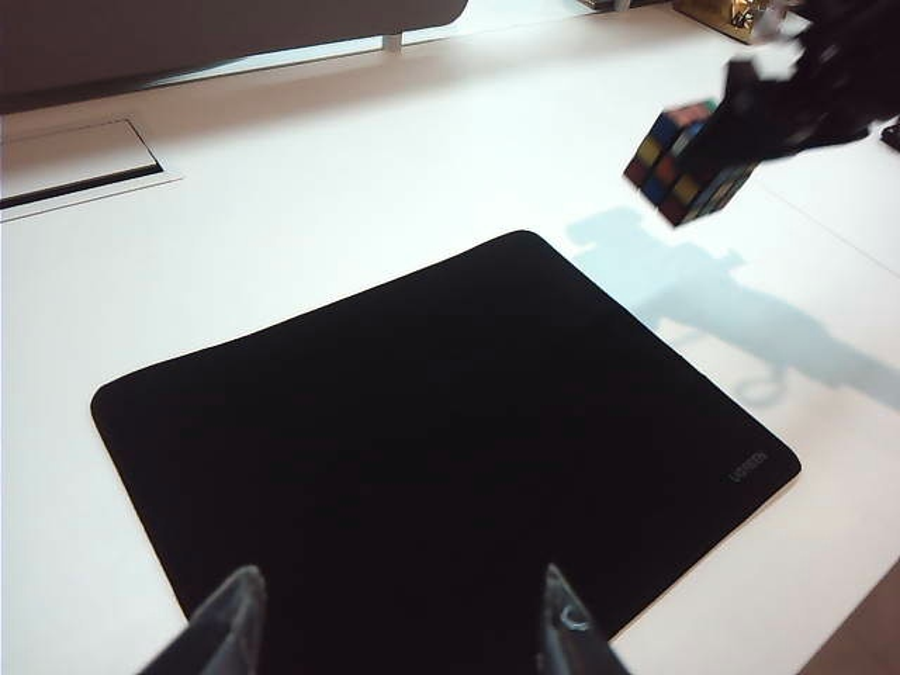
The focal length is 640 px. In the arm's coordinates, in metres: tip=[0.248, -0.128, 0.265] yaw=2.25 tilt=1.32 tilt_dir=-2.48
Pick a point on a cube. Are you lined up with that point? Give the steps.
Cube: pixel (682, 196)
Spot straight below the gripper: below the image
Gap right in the image ≈ 0.164 m
Gap up in the image ≈ 0.338 m
Image right, in the arm's axes = (cos(yaw), sin(yaw)) = (cos(2.25), sin(2.25)) = (-0.628, 0.778)
Image up, in the arm's axes = (-sin(yaw), cos(yaw)) = (-0.778, -0.628)
Move = gap right * image right + gap up * image up = 0.164 * (-0.628, 0.778) + 0.338 * (-0.778, -0.628) = (-0.366, -0.085) m
New position = tip + move = (0.248, -0.128) + (-0.366, -0.085) = (-0.118, -0.213) m
Distance to move = sqrt((-0.366)^2 + (-0.085)^2) = 0.376 m
Lined up (within 0.02 m)? 0.376 >= 0.02, so no
